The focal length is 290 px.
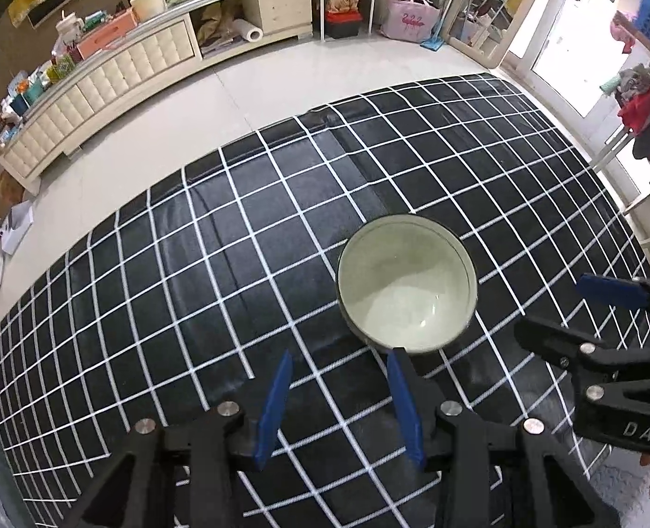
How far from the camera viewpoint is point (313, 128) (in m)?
0.317

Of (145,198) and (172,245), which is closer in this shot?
(172,245)

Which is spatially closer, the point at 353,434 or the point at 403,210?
the point at 353,434

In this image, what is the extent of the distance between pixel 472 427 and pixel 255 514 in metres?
0.229

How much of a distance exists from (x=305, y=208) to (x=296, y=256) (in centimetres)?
5.1

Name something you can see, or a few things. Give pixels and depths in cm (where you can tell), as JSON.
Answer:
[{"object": "cream quilted-front cabinet", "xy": [114, 82]}, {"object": "bowl", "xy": [407, 285], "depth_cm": 23.9}]

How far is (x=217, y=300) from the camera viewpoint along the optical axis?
0.801ft

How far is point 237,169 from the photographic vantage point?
0.297 m

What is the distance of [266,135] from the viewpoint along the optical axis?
1.033 ft

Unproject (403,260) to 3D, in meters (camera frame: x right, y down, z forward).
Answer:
(0.066, -0.003, 0.238)

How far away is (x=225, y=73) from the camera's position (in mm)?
1065

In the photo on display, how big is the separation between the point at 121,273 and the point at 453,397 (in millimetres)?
354

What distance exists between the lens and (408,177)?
0.950 feet

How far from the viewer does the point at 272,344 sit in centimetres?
23.0

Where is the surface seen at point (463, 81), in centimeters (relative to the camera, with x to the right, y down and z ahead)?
(22.8, -31.3, 36.9)

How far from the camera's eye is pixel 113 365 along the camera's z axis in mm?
220

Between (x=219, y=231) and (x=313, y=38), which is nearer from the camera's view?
(x=219, y=231)

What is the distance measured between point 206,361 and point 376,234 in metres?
0.179
